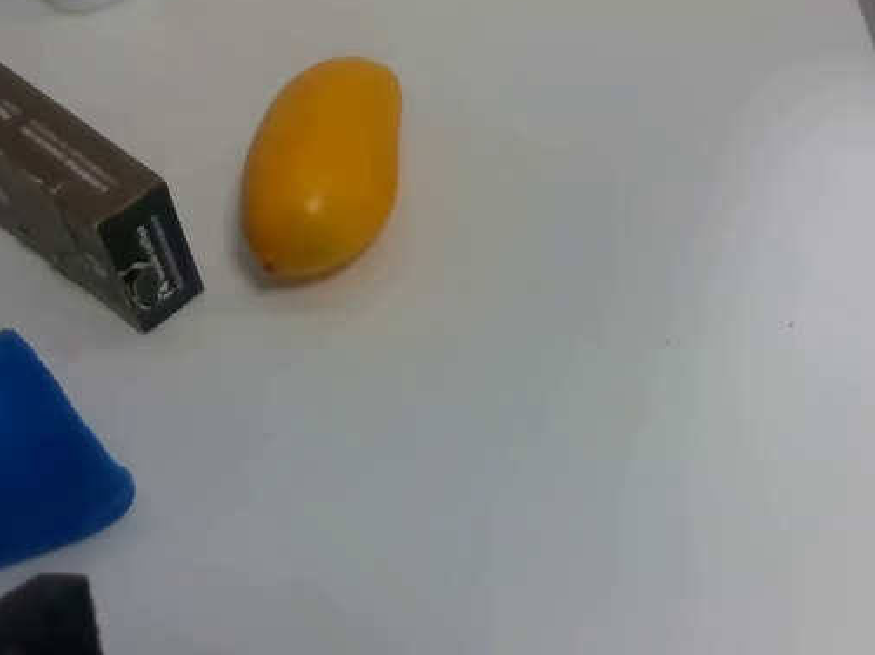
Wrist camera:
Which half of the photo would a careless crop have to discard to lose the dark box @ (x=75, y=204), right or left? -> left
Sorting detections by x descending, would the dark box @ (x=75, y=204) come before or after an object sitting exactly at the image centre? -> after
